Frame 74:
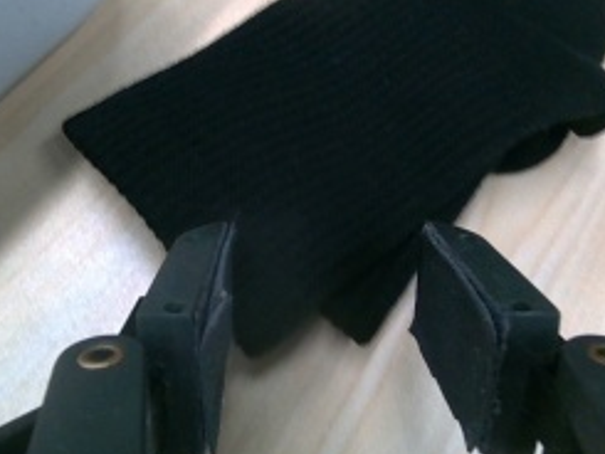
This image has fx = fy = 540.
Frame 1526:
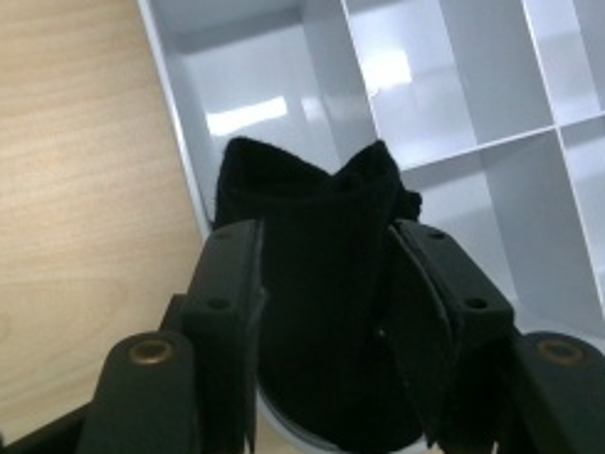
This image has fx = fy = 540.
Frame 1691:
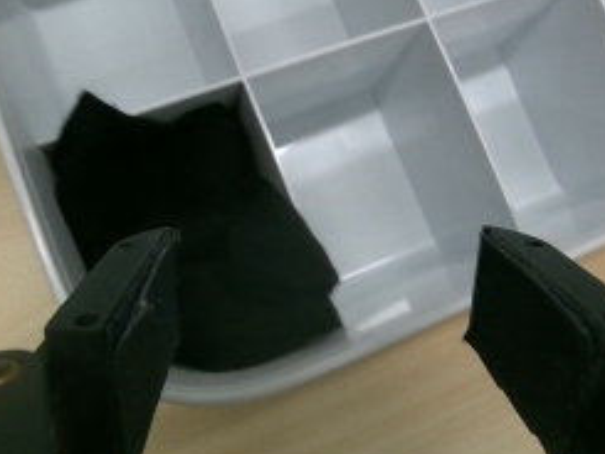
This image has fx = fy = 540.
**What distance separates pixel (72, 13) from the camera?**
198 mm, roughly.

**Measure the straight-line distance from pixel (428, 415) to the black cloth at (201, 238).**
It comes to 113 mm.

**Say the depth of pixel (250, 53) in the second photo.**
Pixel (250, 53) in the second photo sits about 222 mm away.

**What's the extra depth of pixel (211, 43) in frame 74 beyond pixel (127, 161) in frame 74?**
Pixel (211, 43) in frame 74 is farther by 26 mm.

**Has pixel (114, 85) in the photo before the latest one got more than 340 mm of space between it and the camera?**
Nope.

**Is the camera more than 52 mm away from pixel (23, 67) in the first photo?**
Yep.

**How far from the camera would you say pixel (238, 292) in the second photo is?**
79 mm.

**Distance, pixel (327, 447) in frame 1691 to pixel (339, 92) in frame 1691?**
It comes to 133 mm.

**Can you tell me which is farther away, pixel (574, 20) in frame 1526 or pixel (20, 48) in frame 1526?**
Pixel (574, 20) in frame 1526 is farther.

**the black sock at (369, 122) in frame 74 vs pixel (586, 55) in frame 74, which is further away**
Pixel (586, 55) in frame 74, I'd say.

